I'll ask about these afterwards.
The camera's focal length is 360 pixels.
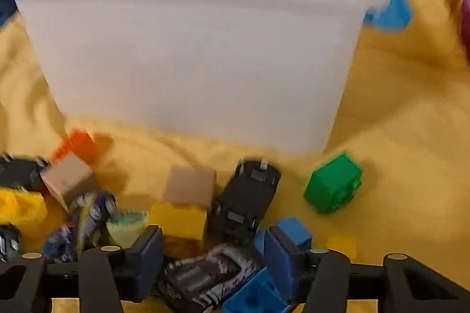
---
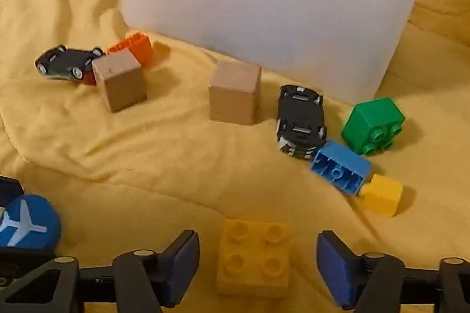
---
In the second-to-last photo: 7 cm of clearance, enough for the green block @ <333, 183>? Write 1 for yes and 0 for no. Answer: 1
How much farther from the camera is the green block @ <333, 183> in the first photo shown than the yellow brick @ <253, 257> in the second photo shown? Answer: 5.5 cm
